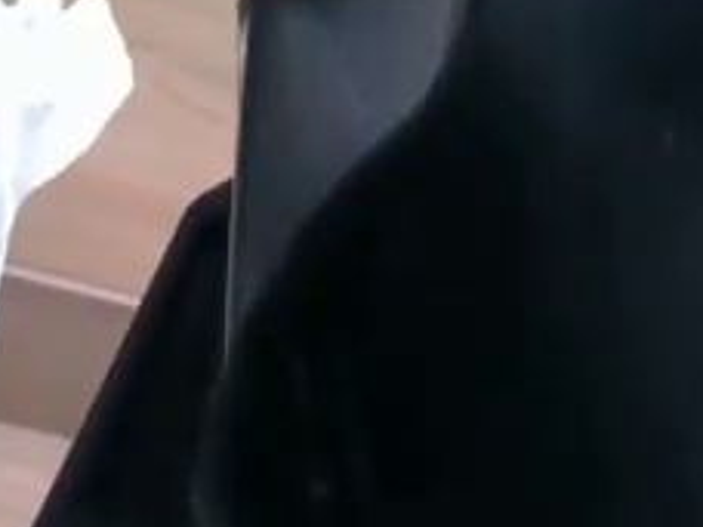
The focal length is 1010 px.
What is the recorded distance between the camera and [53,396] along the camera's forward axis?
32.17 inches

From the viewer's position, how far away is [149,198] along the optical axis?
2.532 ft

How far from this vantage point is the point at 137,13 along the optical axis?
709 mm

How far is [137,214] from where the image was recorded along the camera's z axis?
77.6cm

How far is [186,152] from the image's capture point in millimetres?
759

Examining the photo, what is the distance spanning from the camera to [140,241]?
0.784 metres

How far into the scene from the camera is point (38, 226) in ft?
2.517
